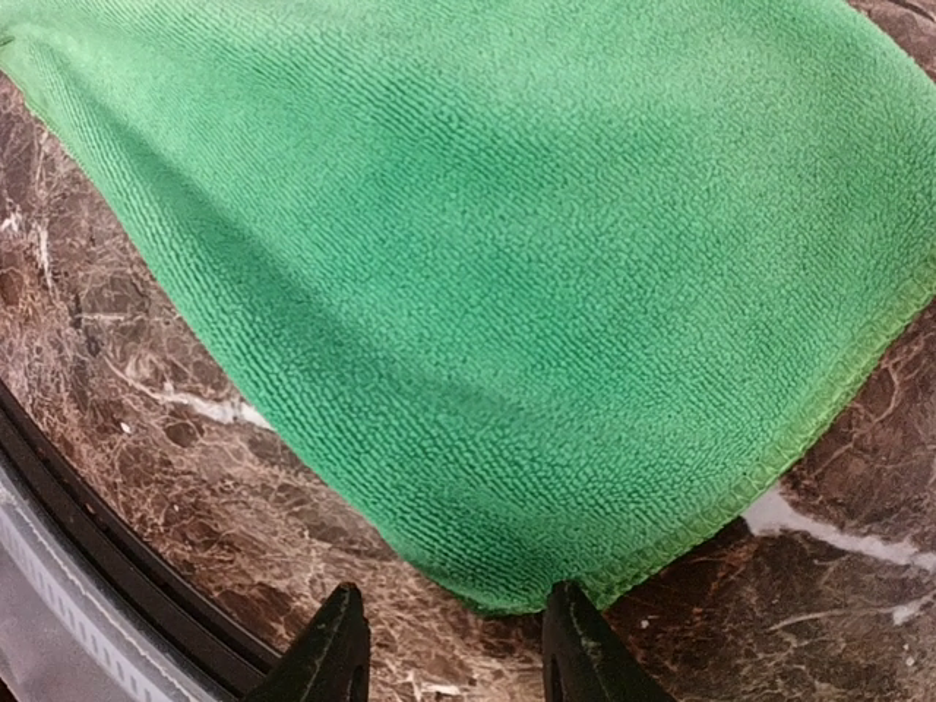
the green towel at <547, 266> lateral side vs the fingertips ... right
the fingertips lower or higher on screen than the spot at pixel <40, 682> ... higher
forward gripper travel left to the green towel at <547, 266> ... 24 mm
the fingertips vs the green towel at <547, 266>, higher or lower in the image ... lower
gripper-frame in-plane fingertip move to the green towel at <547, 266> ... right: 16 mm and up: 63 mm
